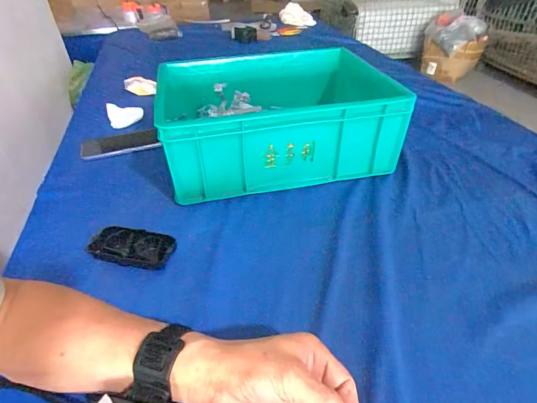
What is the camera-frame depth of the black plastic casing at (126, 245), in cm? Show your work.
Opposite edges: (90, 241), (172, 254)
True size across the view ≈ 11.5 cm
Apparent size = √((172 − 90)² + (254 − 241)²) = 83 px
Focal length ≈ 340 px
Distance = focal length × true size ÷ apparent size = 340 × 11.5 ÷ 83 = 47.1 cm
